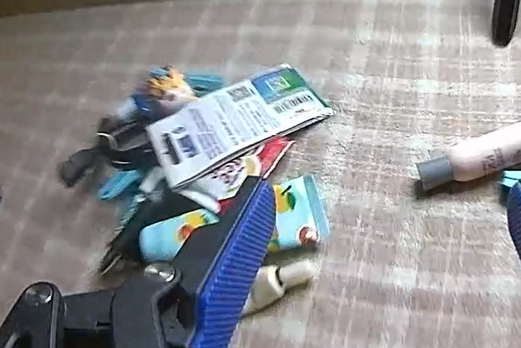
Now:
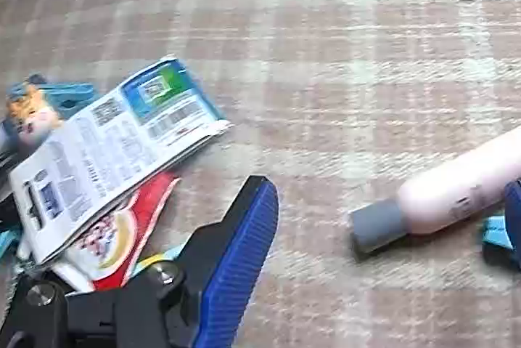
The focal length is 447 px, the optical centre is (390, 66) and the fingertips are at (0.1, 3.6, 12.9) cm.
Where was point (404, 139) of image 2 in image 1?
[453, 128]
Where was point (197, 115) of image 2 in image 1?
[310, 103]
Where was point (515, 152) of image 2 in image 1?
out of view
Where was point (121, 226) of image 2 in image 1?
[249, 165]
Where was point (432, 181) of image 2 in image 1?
[470, 146]
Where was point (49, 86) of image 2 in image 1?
[184, 74]
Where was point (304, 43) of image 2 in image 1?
[388, 65]
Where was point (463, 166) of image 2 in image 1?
[489, 139]
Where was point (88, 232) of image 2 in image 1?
[220, 168]
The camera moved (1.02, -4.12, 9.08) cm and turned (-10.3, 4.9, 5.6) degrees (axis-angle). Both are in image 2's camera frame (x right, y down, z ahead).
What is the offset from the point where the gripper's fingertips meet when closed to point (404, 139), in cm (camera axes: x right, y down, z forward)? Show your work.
Same point in image 1: (453, 128)
Lens distortion: small
Corrected for the turn = (453, 128) rotated by (10.3, -4.9, -5.6) degrees = (416, 43)
Parallax in y = 43 − 139 = -96 px
Pixels from centre = 43 − 66 = -23 px
Depth = (focal length × move down − pixels from centre × move ahead) / parallax = (447 × (-4.12) − (-23) × 9.08) / (-96) = (-1841.64 − (-208.84)) / (-96) = -1632.8 / (-96) = 17.0 cm
Right of the camera = (x − centre x) × depth / focal length = (404 − 390) × 17.0 / 447 = 0.5 cm
Down from the camera = (y − centre y) × depth / focal length = (139 − 66) × 17.0 / 447 = 2.8 cm
From the fingertips = (right, down, depth) − fingertips = (0.5, 2.8, 17.0) − (0.1, 3.6, 12.9) = (0.4, -0.8, 4.1) cm
If I closed now, would that point be between the fingertips? no
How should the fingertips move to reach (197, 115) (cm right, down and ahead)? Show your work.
Same point in image 1: (310, 103)
Lens distortion: large, but it has little effect on this depth
Corrected for the turn = (310, 103) rotated by (10.3, -4.9, -5.6) degrees = (270, 32)
Parallax in y = 32 − 115 = -83 px
Pixels from centre = 32 − 66 = -34 px
Depth = (focal length × move down − pixels from centre × move ahead) / parallax = (447 × (-4.12) − (-34) × 9.08) / (-83) = (-1841.64 − (-308.72)) / (-83) = -1532.92 / (-83) = 18.5 cm
Right of the camera ≈ -8.6 cm
Down from the camera ≈ 2.2 cm
From the fingertips = (right, down, depth) − fingertips = (-8.6, 2.2, 18.5) − (0.1, 3.6, 12.9) = (-8.7, -1.4, 5.6) cm
If I closed now, would that point be between the fingertips? no
